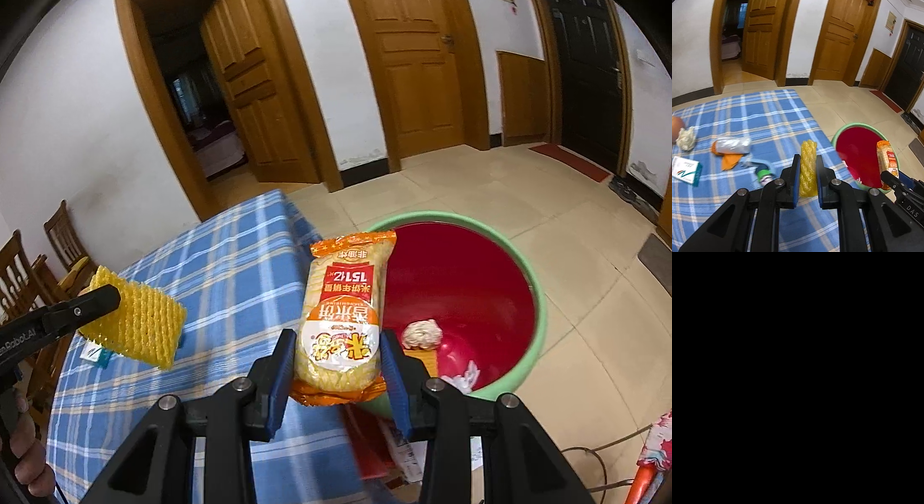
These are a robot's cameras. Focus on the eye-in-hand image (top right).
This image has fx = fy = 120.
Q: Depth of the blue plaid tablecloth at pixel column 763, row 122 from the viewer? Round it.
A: 0.31 m
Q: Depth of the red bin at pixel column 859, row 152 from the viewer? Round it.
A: 0.45 m
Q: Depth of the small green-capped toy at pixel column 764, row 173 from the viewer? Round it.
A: 0.19 m
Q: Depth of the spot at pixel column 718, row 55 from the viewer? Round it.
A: 1.05 m
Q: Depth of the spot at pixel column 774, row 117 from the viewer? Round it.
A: 0.33 m
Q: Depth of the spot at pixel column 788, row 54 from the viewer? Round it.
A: 1.35 m
